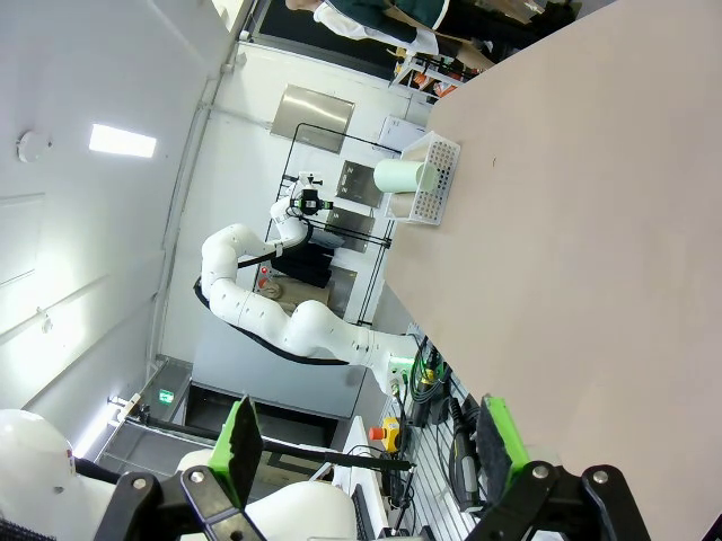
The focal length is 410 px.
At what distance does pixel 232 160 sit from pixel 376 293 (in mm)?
2110

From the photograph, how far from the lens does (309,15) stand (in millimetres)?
3754

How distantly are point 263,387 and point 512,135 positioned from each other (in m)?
4.014

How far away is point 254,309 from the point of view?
3.708ft

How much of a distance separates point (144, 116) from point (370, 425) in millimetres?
3379

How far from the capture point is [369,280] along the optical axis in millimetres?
4409

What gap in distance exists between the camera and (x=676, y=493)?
0.681 feet

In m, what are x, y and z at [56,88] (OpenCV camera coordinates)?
(-1.756, -1.129, 1.677)

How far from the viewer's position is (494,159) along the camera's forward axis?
0.685 m

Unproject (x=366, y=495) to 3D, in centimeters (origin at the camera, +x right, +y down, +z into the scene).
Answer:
(1.0, 62.1, 109.9)

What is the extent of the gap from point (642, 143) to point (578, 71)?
0.201 meters

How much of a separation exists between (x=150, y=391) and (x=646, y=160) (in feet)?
15.323

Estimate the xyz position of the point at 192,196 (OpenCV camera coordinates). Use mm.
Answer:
(-1837, -952, 4092)

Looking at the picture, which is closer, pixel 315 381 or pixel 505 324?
pixel 505 324

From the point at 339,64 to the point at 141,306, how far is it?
3.259 m

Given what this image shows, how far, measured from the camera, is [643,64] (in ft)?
1.086

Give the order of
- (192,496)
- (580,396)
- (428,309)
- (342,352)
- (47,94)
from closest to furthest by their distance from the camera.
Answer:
(192,496) < (580,396) < (428,309) < (342,352) < (47,94)

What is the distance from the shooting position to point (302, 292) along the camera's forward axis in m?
4.151

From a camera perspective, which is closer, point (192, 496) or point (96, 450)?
point (192, 496)

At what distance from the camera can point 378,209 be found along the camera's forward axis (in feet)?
14.051

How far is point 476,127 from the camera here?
80.8 centimetres

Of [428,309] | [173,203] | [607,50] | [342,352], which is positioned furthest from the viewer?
[173,203]
